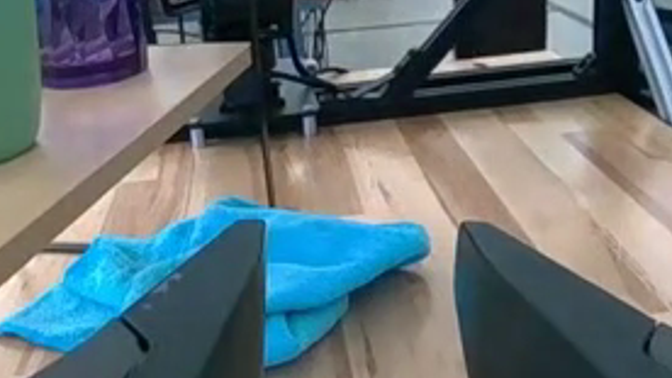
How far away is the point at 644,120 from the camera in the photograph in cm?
72.8

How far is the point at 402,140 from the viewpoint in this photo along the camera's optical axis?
731 millimetres

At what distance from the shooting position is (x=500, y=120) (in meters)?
0.760

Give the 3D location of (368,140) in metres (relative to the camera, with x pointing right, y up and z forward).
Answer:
(0.030, 0.046, 0.738)

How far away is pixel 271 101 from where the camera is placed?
0.767m

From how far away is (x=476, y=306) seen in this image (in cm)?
9.8

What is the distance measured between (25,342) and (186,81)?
184mm

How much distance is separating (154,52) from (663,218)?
35.6cm

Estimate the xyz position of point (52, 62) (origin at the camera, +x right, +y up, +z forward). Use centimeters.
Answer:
(-14.8, 6.6, 40.2)

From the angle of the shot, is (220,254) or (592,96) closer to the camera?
(220,254)

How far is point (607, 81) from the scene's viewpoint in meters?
0.799

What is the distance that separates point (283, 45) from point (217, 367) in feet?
2.413

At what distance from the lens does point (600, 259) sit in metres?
0.506

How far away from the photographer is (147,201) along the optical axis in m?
0.643

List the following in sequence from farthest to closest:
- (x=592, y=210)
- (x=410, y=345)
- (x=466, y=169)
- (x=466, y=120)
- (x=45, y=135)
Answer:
(x=466, y=120) > (x=466, y=169) > (x=592, y=210) > (x=410, y=345) > (x=45, y=135)

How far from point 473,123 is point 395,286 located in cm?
31.1

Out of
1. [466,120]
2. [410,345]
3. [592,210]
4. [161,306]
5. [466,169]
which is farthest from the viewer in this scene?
[466,120]

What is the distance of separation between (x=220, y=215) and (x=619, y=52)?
18.59 inches

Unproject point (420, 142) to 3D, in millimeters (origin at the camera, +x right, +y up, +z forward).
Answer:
(75, 43, 720)

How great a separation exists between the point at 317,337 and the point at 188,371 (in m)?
0.361

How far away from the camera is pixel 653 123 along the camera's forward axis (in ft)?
2.359

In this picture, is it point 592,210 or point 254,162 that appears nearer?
point 592,210

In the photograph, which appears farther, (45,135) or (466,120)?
(466,120)
